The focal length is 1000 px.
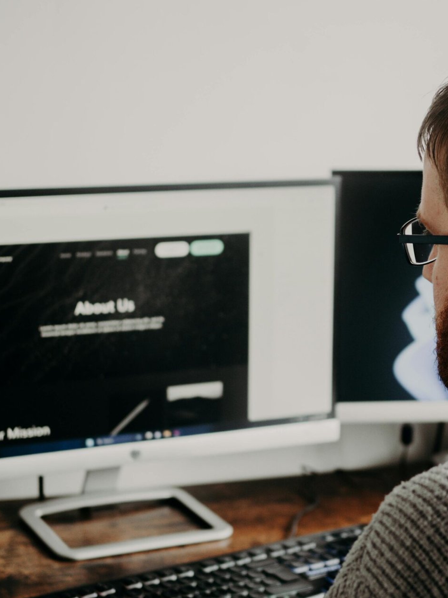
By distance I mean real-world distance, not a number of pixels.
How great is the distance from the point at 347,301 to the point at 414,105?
42 cm

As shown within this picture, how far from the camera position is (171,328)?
4.97 feet

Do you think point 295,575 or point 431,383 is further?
point 431,383

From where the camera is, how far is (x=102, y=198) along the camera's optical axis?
4.73 feet

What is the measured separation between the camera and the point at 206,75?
1.68m

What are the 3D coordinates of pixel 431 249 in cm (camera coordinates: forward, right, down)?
(102, 21, -5)

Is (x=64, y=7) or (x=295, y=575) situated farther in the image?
(x=64, y=7)

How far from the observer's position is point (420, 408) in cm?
165

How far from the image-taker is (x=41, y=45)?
1601mm

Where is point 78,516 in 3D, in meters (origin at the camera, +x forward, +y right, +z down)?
(1.59, -0.23, 0.35)

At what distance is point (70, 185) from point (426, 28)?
70 centimetres

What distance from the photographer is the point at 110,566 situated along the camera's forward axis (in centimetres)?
141

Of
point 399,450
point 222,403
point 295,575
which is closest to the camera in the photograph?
point 295,575

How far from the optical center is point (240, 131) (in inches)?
67.5

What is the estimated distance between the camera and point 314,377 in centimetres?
161

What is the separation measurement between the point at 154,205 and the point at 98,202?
0.27 feet

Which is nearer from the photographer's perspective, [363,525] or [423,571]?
[423,571]

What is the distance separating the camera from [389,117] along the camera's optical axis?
5.83 ft

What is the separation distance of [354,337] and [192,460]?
1.28 ft

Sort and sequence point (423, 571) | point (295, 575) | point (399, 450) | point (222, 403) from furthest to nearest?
point (399, 450), point (222, 403), point (295, 575), point (423, 571)

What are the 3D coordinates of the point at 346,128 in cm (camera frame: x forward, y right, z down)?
(176, 22, -30)

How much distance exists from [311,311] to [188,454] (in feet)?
0.98

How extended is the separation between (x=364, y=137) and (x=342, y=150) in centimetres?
5
